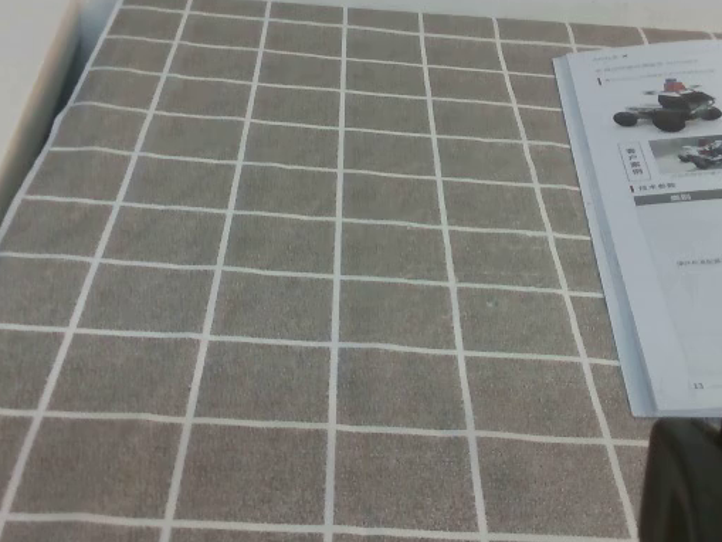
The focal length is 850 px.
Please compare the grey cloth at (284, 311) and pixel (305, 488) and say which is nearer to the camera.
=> pixel (305, 488)
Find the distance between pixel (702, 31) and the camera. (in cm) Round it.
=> around 61 centimetres
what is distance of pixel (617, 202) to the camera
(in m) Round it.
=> around 0.44 metres
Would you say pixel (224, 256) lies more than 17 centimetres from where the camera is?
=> yes
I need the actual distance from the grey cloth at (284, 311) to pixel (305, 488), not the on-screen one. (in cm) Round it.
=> around 9 centimetres
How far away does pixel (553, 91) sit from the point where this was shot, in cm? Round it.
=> around 53 centimetres
